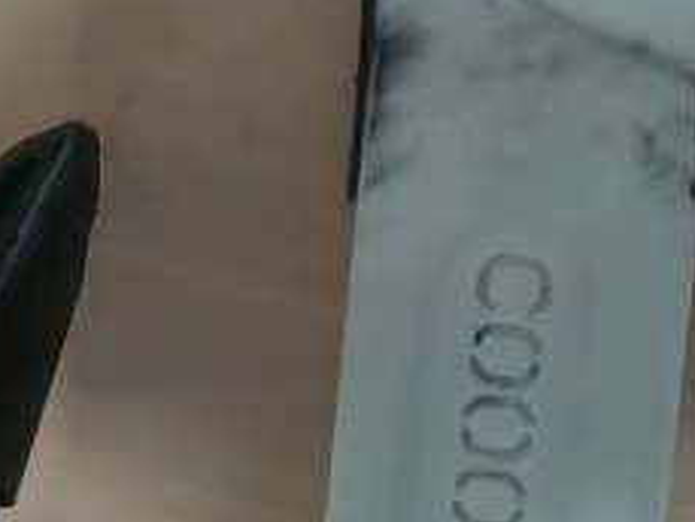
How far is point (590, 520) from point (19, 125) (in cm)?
9.6

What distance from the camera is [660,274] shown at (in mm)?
121

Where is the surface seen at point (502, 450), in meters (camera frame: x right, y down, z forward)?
(0.019, 0.023, 0.121)

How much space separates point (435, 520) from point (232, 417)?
0.120ft

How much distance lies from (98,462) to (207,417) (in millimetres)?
17

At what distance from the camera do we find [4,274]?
0.097m

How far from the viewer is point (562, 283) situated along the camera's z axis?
120 mm

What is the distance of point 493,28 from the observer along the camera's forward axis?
0.393 feet

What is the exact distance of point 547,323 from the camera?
0.394 feet

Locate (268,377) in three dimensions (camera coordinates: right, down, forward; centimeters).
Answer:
(-1.1, 1.6, 14.5)

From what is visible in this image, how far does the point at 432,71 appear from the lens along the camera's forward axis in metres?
0.120

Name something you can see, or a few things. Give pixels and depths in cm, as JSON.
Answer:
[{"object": "blade", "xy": [532, 383], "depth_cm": 12.0}]

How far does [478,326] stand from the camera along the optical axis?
120 mm

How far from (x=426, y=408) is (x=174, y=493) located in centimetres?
4.4

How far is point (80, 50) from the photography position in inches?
5.74
